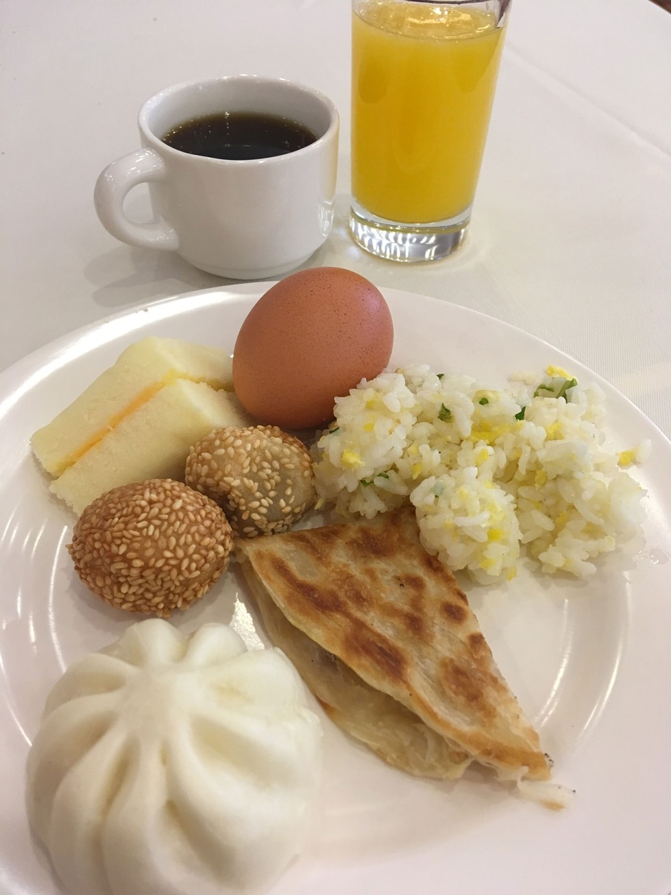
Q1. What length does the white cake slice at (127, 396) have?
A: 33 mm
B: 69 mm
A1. B

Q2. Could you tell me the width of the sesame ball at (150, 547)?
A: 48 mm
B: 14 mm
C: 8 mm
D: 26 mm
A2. A

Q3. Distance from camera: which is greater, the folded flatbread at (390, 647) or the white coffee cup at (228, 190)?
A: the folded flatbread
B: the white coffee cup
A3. B

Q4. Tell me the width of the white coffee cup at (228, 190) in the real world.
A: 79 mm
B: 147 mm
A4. A

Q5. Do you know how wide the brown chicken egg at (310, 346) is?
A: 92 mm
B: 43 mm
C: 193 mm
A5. B

